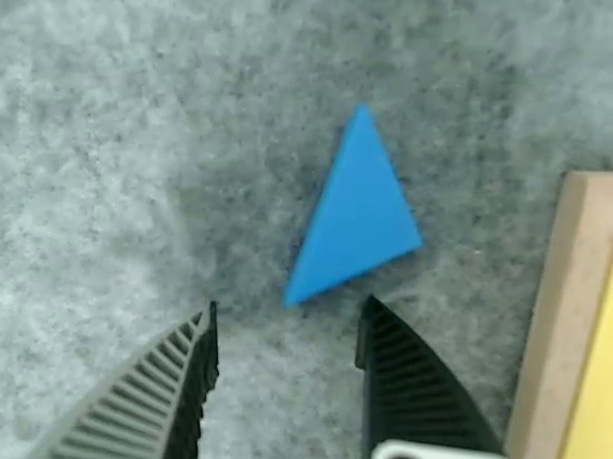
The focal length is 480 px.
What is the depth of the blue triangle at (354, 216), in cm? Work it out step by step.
Physical span ≈ 2.5 cm
Edges: (317, 202), (420, 242)
Span in pixels = √((420 − 317)² + (242 − 202)²) = 110 px
Distance from the camera = focal length × physical span / span in pixels = 480 × 2.5 / 110 = 10.9 cm
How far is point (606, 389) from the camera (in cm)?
12.1
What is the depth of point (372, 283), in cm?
12.1
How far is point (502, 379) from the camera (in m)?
0.131
